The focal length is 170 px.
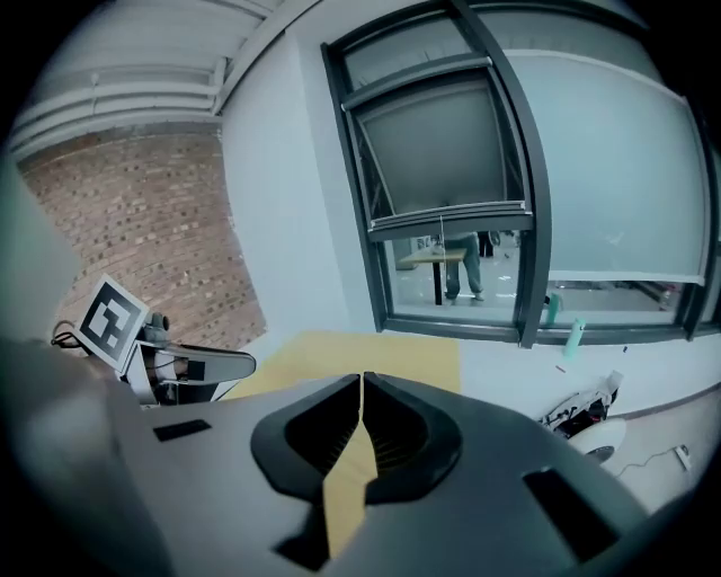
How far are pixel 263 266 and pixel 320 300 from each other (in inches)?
25.12

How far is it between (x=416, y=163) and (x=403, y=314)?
3.308ft

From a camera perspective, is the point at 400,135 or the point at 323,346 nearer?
the point at 323,346

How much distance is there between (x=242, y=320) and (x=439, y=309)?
5.613 ft

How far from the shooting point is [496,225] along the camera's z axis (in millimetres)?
627

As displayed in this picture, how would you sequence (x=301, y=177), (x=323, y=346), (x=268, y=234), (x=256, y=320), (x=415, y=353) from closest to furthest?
(x=415, y=353) → (x=323, y=346) → (x=301, y=177) → (x=268, y=234) → (x=256, y=320)

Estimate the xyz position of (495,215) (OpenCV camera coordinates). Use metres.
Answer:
(0.601, -0.327, 0.617)

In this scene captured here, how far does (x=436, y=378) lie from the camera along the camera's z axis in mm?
351

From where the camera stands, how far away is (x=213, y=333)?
1180mm

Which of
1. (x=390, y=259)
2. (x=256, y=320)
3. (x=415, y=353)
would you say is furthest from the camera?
(x=256, y=320)

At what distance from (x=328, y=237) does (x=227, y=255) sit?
1148 millimetres

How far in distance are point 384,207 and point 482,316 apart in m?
0.961

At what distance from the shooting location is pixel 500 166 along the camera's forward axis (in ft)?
2.149

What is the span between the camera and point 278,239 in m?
1.008

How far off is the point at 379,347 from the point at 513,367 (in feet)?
2.227

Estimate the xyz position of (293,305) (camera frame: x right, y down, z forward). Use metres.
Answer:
(-0.491, 0.127, 1.182)

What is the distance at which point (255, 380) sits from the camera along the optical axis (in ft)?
1.473

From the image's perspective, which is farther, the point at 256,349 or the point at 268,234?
the point at 256,349

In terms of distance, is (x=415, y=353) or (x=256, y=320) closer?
(x=415, y=353)

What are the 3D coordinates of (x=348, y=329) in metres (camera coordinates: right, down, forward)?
(-0.072, 0.232, 0.945)

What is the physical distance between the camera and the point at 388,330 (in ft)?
3.834

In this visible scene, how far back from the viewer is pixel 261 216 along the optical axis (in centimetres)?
103.3

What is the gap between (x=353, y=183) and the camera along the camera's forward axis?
0.873 metres
